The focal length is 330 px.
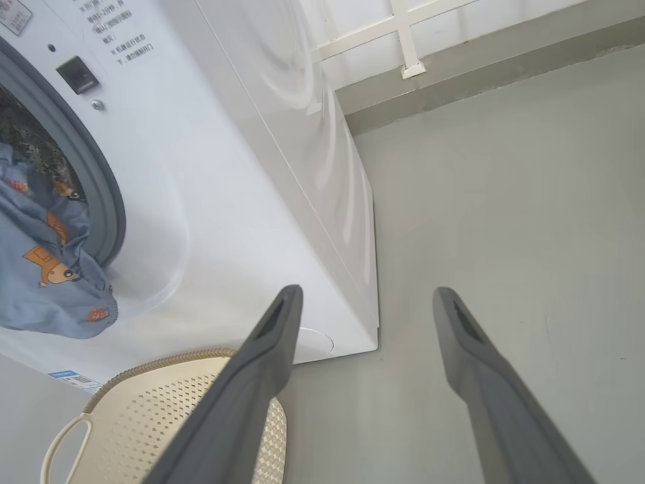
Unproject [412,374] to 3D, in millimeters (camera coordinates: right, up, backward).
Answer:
(119, -177, -424)

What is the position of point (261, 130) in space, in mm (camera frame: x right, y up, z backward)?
(-51, 94, -281)

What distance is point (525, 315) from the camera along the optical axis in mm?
406

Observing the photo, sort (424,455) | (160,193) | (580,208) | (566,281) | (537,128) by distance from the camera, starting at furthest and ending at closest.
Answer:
(537,128), (580,208), (566,281), (424,455), (160,193)

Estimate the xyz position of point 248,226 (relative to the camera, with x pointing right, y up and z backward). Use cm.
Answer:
(-6.7, 1.4, -30.8)

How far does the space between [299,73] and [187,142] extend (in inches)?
8.78

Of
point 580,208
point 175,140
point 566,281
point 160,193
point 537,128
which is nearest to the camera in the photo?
point 175,140

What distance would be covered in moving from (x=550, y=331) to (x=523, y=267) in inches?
4.15

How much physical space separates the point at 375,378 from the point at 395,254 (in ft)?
0.735

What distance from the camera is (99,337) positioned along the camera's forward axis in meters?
0.474

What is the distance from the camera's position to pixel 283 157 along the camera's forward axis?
30.7cm

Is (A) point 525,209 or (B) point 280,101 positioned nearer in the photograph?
(B) point 280,101

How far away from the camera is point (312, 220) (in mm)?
339

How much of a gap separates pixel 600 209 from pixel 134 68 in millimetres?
602

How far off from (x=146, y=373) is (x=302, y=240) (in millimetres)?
341

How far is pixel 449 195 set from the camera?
629 millimetres

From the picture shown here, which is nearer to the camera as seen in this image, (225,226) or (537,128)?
(225,226)

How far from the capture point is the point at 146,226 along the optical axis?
34.6 centimetres

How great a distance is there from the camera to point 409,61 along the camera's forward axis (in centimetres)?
88.2

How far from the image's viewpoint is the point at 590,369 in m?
0.332

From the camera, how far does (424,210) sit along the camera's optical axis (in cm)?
63.0

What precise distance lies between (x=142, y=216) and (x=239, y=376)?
1.037ft

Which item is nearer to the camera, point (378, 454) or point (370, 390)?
point (378, 454)
